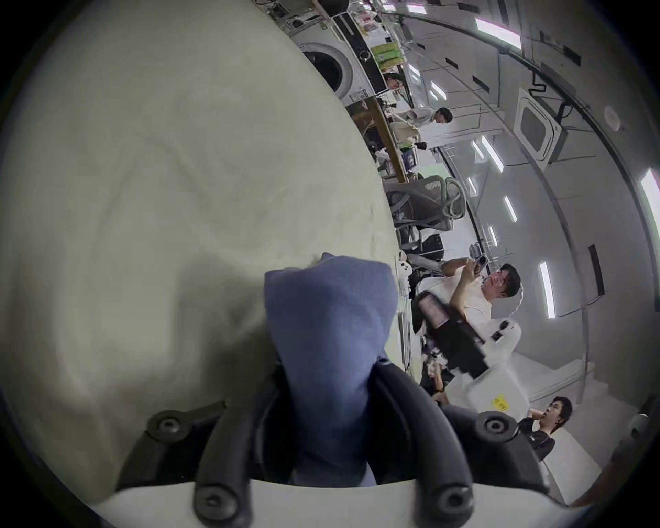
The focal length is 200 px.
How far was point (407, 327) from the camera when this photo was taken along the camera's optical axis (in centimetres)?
66.1

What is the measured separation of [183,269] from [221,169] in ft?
0.233

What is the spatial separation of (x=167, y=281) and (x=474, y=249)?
8012 mm

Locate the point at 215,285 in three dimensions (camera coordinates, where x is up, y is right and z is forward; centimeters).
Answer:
(-1.1, -6.2, 9.3)

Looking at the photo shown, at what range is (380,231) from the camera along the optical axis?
1.775ft

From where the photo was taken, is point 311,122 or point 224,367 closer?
point 224,367

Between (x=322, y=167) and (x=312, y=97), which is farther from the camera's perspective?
(x=312, y=97)

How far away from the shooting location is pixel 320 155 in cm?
26.6

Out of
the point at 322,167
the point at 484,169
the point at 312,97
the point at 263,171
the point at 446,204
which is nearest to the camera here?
the point at 263,171

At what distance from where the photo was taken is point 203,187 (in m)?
0.093

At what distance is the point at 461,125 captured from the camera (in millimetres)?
4359

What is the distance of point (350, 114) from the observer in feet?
3.583

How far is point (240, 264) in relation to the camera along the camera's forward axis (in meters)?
0.112

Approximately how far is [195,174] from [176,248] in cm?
4.6

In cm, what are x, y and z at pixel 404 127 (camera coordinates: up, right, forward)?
(103.2, 55.3, 116.8)

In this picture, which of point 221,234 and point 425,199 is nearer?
point 221,234

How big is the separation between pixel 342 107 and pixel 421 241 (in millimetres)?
1732

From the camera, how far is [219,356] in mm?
85

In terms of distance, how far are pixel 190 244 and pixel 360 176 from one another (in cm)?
48.7

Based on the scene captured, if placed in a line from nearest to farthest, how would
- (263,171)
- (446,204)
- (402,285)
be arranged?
(263,171)
(402,285)
(446,204)

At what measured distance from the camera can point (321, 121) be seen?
31.9 cm

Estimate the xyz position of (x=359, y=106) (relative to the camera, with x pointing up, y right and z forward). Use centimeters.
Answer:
(104.8, 19.2, 100.7)

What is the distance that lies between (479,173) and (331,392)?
26.578 feet
